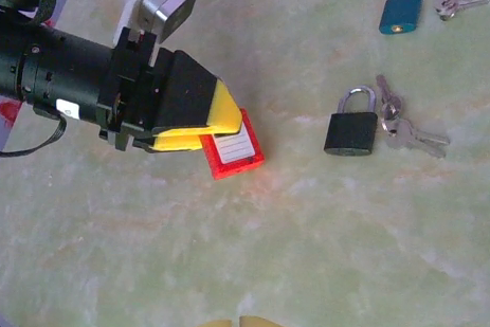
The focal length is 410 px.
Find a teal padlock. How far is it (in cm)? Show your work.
Pixel: (398, 15)
Edges: (385, 3), (420, 12)
Size in pixels = sqrt((420 - 385)^2 + (12 - 3)^2) = 36 px
Real size ≈ 2.6 cm
Distance from the camera = focal length * real size / size in pixels = 410 * 2.6 / 36 = 29.6 cm
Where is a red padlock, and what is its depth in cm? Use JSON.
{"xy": [234, 149], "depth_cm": 31.2}
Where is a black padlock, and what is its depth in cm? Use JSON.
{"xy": [351, 133], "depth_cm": 27.7}
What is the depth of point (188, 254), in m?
0.343
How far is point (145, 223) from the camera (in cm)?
38.9
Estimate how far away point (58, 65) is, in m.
0.268
